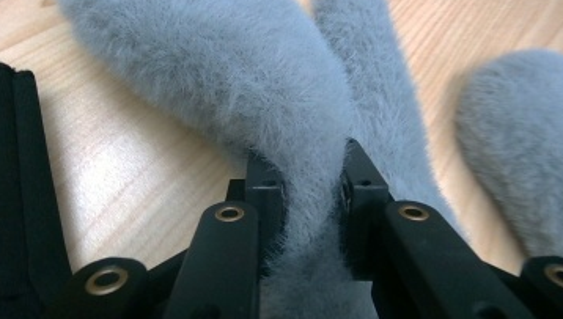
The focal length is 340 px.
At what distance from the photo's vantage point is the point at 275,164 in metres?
0.096

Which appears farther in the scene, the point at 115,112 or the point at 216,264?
the point at 115,112

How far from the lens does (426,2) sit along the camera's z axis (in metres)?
0.187

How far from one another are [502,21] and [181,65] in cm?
19.2

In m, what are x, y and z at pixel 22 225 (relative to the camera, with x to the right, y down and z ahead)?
(-0.073, 0.019, 0.094)

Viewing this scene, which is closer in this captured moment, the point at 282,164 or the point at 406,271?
the point at 406,271

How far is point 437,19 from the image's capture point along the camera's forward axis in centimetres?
18.5

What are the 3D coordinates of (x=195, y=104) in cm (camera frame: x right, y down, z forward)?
(-2.6, -1.6, 10.2)

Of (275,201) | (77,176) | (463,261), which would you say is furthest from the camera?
(77,176)

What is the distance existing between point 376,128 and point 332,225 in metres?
0.047

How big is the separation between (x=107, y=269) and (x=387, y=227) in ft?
0.186

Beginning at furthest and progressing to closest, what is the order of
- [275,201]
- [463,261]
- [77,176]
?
[77,176] > [275,201] > [463,261]

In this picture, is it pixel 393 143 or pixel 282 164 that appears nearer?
pixel 282 164

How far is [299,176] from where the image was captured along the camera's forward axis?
0.307ft

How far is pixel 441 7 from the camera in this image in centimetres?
18.9

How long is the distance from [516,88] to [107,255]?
166mm

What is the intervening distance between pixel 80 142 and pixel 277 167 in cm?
7.2

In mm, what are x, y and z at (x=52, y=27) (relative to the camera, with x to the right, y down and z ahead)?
(-87, -50, 130)

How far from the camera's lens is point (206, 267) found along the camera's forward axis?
0.060 meters

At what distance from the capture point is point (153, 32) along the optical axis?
0.098 metres

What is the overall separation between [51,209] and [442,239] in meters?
0.106

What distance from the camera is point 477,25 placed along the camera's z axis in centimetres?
19.1

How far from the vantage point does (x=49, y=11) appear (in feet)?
0.432
